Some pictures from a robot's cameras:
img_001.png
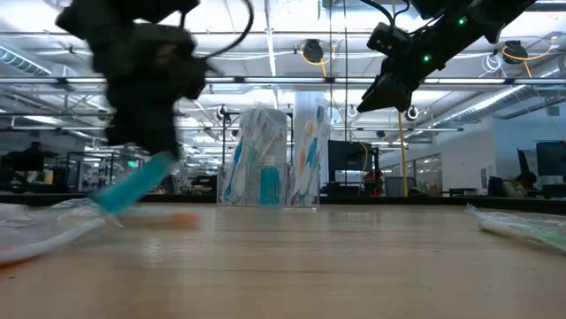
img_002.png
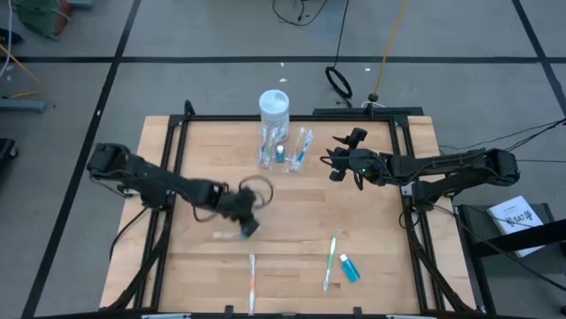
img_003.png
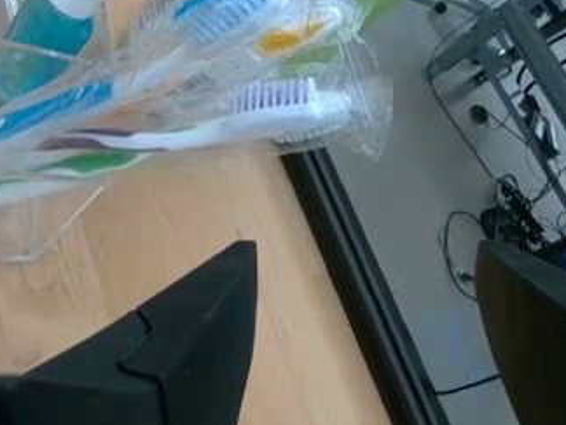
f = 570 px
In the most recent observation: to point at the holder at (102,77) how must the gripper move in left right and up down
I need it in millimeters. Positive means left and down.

74, -21

